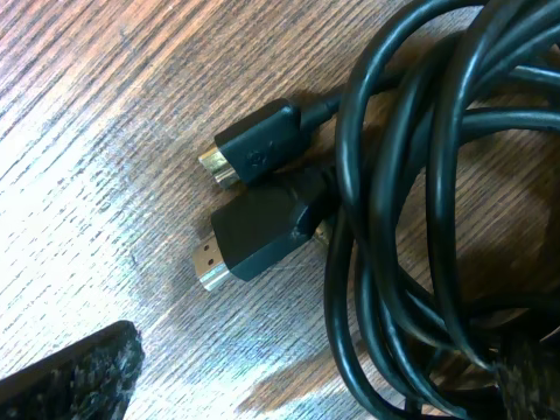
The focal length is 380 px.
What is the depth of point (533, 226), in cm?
12.4
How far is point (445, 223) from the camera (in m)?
0.083
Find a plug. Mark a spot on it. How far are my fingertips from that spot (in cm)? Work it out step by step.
Where the fingertips would meet: pixel (319, 344), depth ≈ 9.5 cm
Plug: pixel (265, 223), depth ≈ 9.6 cm
Ahead = object depth - fingertip depth = 9.6 - 9.5 = 0.1 cm
Right of the fingertips ≈ -1.4 cm
Down from the fingertips ≈ -3.1 cm
Distance = √(ahead² + right² + down²) = √(0.1² + (-1.4)² + (-3.1)²) = 3.4 cm
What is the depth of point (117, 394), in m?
0.085
